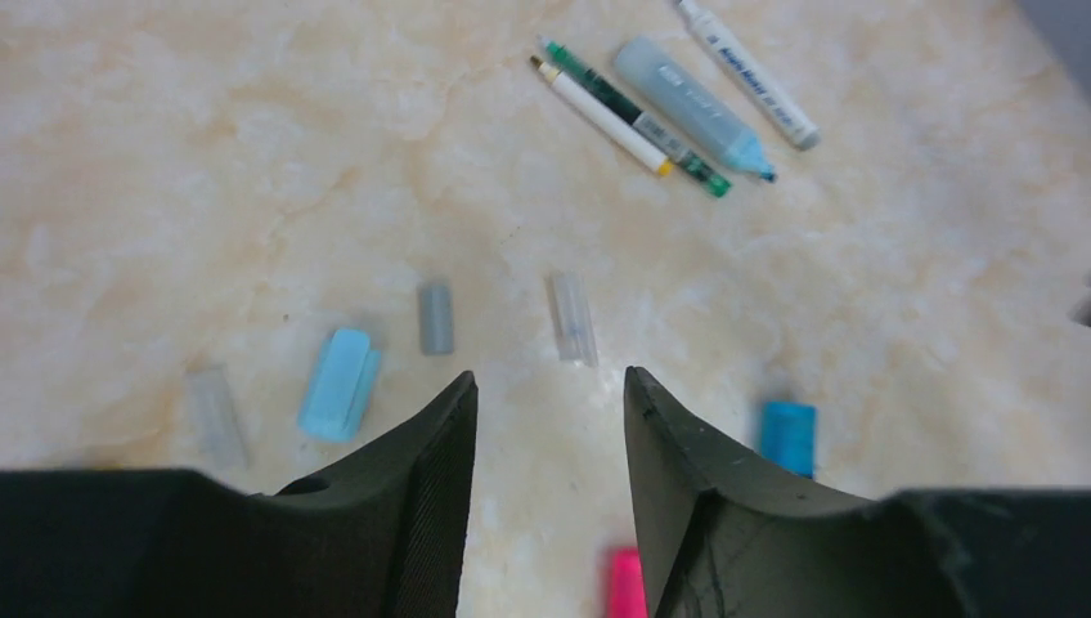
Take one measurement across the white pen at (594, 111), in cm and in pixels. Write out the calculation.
Real size ≈ 8.7 cm
Endpoints: (532, 61), (668, 170)
Size in pixels = √((668 - 532)² + (170 - 61)²) = 174 px
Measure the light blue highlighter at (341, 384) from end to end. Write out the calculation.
Real size ≈ 4.4 cm
Endpoints: (323, 438), (360, 331)
Size in pixels = √((360 - 323)² + (438 - 331)²) = 113 px
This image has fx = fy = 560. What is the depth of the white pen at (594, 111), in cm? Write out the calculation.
Distance = focal length × real size / size in pixels = 560 × 8.7 / 174 = 28.0 cm
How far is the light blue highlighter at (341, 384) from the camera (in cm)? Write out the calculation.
Distance = focal length × real size / size in pixels = 560 × 4.4 / 113 = 21.8 cm
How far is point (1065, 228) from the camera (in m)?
0.34
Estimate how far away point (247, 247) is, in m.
0.24
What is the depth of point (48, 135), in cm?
22.7
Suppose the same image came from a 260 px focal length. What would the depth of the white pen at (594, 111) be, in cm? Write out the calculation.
Distance = focal length × real size / size in pixels = 260 × 8.7 / 174 = 13.0 cm
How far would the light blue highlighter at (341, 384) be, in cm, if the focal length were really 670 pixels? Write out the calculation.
Distance = focal length × real size / size in pixels = 670 × 4.4 / 113 = 26.1 cm
